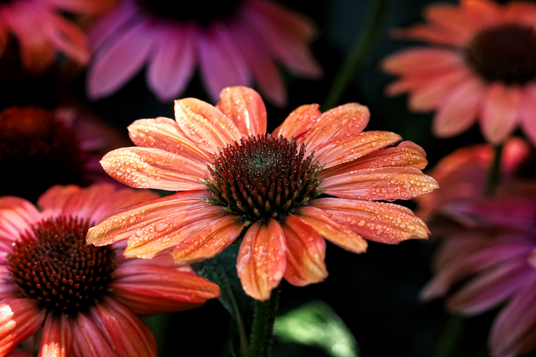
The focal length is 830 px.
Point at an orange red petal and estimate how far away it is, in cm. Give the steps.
Pixel: (379, 183)
Edges: (318, 186), (436, 182)
Size in the image = sqrt((436 - 318)^2 + (186 - 182)^2) = 118 px
True size: about 3.1 cm
Depth = focal length * true size / size in the image = 830 * 3.1 / 118 = 21.8 cm
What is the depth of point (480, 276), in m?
0.340
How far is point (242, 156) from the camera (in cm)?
23.2
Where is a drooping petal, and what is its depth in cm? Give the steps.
Pixel: (156, 223)
Edges: (86, 240), (220, 207)
Size in the image = sqrt((220 - 86)^2 + (240 - 207)^2) = 138 px
True size: about 3.6 cm
Depth = focal length * true size / size in the image = 830 * 3.6 / 138 = 21.7 cm
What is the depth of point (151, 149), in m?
0.231
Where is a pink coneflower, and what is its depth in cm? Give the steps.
Pixel: (264, 188)
Edges: (114, 178), (435, 185)
Size in the image = sqrt((435 - 114)^2 + (185 - 178)^2) = 321 px
True size: about 8.8 cm
Depth = focal length * true size / size in the image = 830 * 8.8 / 321 = 22.8 cm
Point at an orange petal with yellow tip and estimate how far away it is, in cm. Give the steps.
Pixel: (145, 217)
Edges: (86, 238), (208, 193)
Size in the image = sqrt((208 - 86)^2 + (238 - 193)^2) = 130 px
True size: about 3.4 cm
Depth = focal length * true size / size in the image = 830 * 3.4 / 130 = 21.7 cm
